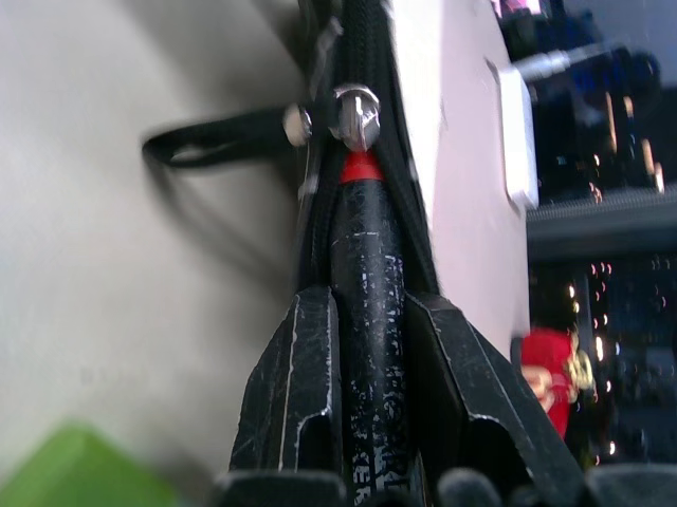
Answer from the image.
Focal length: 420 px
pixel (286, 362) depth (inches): 2.6
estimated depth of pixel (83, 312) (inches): 4.7
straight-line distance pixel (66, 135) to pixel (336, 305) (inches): 3.8
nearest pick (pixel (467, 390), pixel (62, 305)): pixel (467, 390)
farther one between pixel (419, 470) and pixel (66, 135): pixel (66, 135)
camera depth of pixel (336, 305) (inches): 3.5
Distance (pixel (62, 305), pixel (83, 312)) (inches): 0.2
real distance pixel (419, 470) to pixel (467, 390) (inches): 0.9
